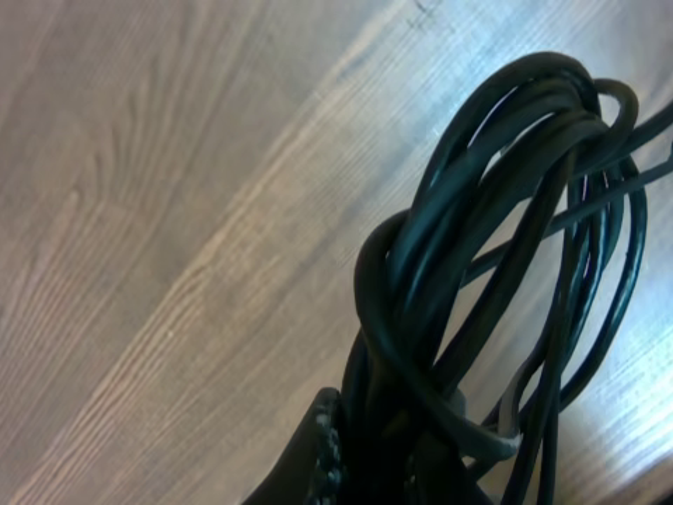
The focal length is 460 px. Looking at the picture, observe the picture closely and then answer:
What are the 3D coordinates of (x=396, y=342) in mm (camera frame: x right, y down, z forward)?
(11, 16, 81)

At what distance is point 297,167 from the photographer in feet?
1.114

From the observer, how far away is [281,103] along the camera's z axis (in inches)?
13.23

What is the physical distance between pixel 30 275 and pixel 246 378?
23.0 cm

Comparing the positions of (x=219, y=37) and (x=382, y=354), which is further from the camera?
(x=219, y=37)

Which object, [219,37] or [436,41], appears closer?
[436,41]

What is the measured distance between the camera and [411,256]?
0.254ft

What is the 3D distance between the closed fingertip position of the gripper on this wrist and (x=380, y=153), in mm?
246

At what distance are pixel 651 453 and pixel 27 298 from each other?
1.751ft

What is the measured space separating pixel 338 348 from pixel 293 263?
74 millimetres

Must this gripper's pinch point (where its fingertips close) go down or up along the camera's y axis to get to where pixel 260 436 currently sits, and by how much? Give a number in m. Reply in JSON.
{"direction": "down", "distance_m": 0.121}

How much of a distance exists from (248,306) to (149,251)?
99mm

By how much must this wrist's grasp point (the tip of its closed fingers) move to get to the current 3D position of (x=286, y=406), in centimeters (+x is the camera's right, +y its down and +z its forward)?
(-4.8, 9.1, 28.1)

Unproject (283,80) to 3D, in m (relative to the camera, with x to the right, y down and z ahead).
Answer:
(-0.037, -0.124, 0.333)

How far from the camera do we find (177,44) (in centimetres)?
35.7

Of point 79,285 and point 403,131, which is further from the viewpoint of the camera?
point 79,285

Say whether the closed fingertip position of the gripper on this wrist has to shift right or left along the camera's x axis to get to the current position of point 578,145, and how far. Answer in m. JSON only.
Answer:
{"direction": "right", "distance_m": 0.047}

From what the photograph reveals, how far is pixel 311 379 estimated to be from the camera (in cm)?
36.4

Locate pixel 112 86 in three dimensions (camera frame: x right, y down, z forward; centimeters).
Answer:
(-17.7, -13.3, 38.2)

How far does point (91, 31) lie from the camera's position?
0.380m

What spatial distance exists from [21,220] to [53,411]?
0.184 meters

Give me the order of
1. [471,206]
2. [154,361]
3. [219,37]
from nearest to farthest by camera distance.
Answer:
1. [471,206]
2. [219,37]
3. [154,361]

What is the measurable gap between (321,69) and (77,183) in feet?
0.777

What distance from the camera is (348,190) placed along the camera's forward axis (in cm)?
32.9

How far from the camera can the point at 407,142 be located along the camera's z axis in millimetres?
310

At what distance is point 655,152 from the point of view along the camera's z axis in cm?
26.0

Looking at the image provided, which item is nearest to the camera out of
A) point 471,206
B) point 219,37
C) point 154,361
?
point 471,206
